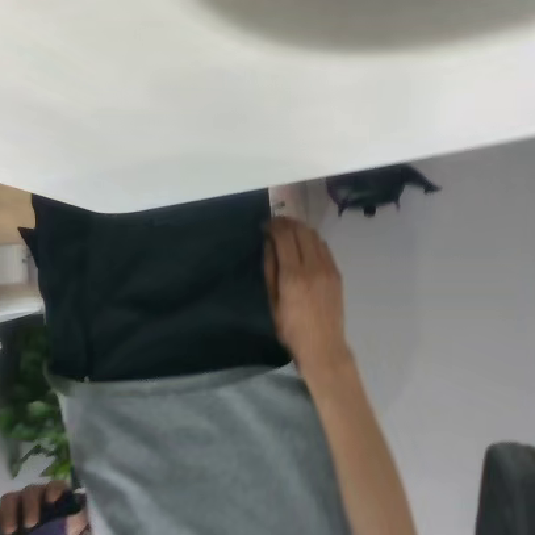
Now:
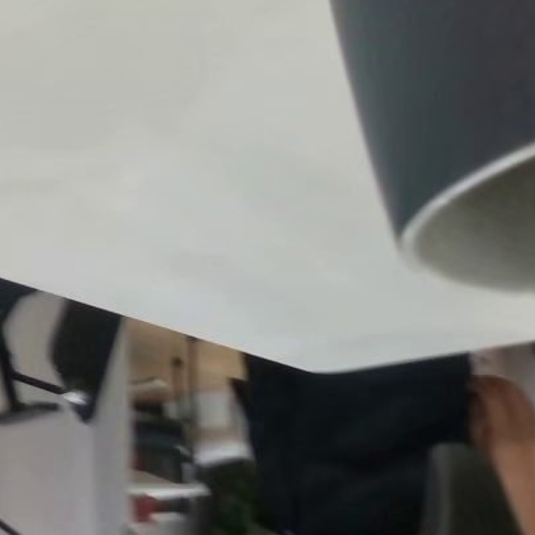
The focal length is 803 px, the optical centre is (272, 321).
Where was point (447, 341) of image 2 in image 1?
[239, 173]
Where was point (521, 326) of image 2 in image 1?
[311, 156]
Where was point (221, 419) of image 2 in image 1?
[16, 275]
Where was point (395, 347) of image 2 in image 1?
[185, 181]
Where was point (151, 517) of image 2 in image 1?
out of view
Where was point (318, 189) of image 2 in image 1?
out of view
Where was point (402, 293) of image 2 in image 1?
[187, 115]
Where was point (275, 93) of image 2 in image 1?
out of view
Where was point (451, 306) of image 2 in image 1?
[240, 132]
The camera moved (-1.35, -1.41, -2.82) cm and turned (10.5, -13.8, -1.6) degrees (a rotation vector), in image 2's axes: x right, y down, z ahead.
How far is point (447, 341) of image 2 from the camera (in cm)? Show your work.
Match in image 1: (239, 173)
Lens distortion: small
Corrected for the turn = (239, 173) rotated by (-10.5, 13.8, 1.6) degrees = (436, 323)
Parallax in y = 323 - 341 = -18 px
Pixels from centre = 323 - 321 = 2 px
Depth = (focal length * move down - pixels from centre * move ahead) / parallax = (803 * (-1.41) - 2 * (-2.82)) / (-18) = (-1132.23 - (-5.64)) / (-18) = -1126.59 / (-18) = 62.6 cm
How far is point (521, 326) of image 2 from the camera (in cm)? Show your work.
Match in image 1: (311, 156)
Lens distortion: small
Corrected for the turn = (311, 156) rotated by (-10.5, 13.8, 1.6) degrees = (511, 306)
Parallax in y = 306 - 326 = -20 px
Pixels from centre = 306 - 321 = -15 px
Depth = (focal length * move down - pixels from centre * move ahead) / parallax = (803 * (-1.41) - (-15) * (-2.82)) / (-20) = (-1132.23 - 42.3) / (-20) = -1174.53 / (-20) = 58.7 cm
